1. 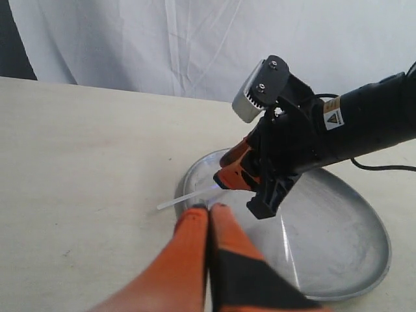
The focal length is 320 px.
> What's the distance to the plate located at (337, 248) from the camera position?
The plate located at (337, 248) appears at a camera distance of 0.382 m.
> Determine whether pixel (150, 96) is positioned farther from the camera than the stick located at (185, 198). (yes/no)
yes
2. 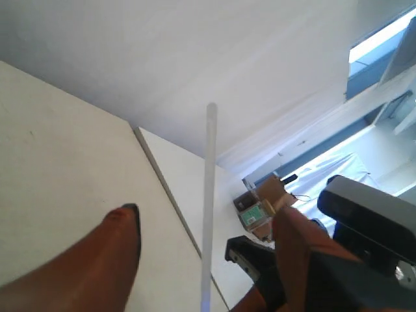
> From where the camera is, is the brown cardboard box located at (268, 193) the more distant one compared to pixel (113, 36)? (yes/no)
yes
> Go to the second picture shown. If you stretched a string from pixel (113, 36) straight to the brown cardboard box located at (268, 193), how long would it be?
As the crow flies, pixel (113, 36) to the brown cardboard box located at (268, 193) is 1.037 m.
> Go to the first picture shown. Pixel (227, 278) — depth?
Measured from the camera, pixel (227, 278) is 0.071 m away.
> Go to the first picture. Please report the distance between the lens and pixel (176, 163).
The camera sees pixel (176, 163) at a depth of 0.478 m.
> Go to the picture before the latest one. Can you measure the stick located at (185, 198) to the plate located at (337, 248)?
The distance from the stick located at (185, 198) to the plate located at (337, 248) is 0.190 m.
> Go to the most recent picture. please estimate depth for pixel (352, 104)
Along the camera's viewing axis, pixel (352, 104) is 2.512 m out.
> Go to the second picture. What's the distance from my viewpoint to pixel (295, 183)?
As far as I can tell, pixel (295, 183) is 3.630 m from the camera.
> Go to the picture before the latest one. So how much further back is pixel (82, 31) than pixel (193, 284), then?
Pixel (82, 31) is farther from the camera than pixel (193, 284) by 0.702 m.
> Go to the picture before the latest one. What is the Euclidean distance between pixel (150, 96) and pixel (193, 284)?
Going straight from pixel (150, 96) to pixel (193, 284) covers 0.627 m.
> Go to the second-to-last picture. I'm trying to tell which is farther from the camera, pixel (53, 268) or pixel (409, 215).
Comparing pixel (409, 215) and pixel (53, 268), the more distant object is pixel (409, 215).
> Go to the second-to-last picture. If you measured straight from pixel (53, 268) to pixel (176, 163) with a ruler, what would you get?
Pixel (176, 163) lies at a distance from pixel (53, 268) of about 0.219 m.
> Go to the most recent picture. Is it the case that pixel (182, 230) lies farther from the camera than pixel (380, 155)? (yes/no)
no
